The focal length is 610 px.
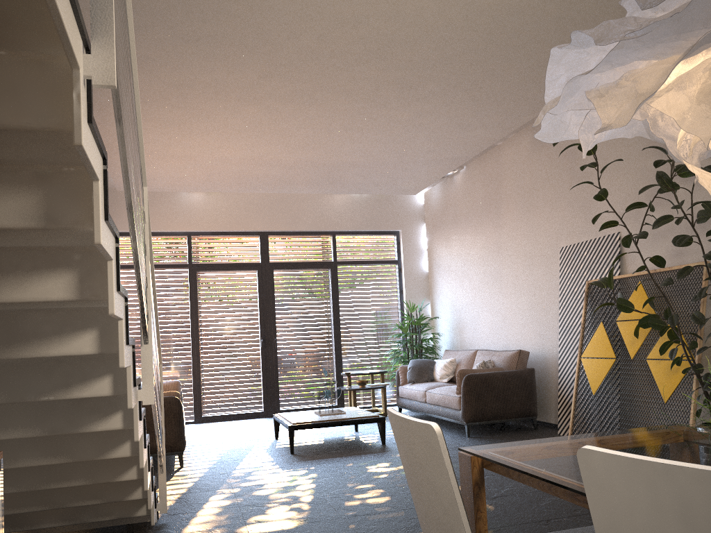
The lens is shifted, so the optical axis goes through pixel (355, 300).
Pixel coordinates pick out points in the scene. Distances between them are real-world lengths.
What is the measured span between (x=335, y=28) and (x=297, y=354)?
6067mm

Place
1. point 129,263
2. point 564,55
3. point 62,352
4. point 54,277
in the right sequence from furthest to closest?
1. point 129,263
2. point 62,352
3. point 54,277
4. point 564,55

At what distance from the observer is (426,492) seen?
66.6 inches

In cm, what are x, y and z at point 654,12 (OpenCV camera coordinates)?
(75, -72, 154)

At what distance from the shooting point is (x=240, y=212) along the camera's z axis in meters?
9.54

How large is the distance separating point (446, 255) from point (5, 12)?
8.67m

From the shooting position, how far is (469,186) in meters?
8.79

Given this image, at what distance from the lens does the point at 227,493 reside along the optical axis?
4743mm

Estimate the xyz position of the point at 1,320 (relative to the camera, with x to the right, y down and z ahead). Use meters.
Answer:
(-1.21, 0.07, 2.11)

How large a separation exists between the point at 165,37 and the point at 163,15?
1.02 ft

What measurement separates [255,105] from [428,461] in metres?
4.99

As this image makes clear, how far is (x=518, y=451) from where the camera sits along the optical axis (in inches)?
84.6

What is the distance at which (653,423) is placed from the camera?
18.1 ft

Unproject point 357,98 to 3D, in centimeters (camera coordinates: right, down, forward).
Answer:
(2, -192, 586)

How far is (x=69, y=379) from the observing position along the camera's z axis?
2417 mm

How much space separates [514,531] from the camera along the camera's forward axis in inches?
137

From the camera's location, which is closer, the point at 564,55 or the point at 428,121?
the point at 564,55

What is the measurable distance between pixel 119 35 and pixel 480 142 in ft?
20.3

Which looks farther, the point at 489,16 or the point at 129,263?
the point at 129,263

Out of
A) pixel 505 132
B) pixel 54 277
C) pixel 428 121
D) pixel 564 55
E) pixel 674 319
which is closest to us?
pixel 564 55

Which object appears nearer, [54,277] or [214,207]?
[54,277]

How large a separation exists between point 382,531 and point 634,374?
295 cm

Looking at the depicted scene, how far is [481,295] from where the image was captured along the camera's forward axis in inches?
337
